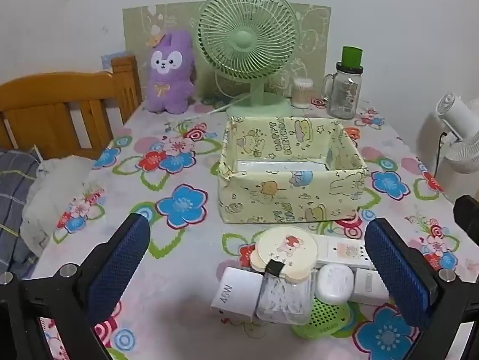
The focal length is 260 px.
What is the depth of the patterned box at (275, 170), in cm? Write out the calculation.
Actual size ≈ 19.3 cm
Endpoints: (219, 170), (367, 170)
Size in pixels = 367 - 219 = 148 px
Depth = focal length * actual size / size in pixels = 260 * 19.3 / 148 = 33.9 cm
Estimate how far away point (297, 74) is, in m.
0.747
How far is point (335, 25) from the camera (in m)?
0.671
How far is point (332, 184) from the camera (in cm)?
32.3
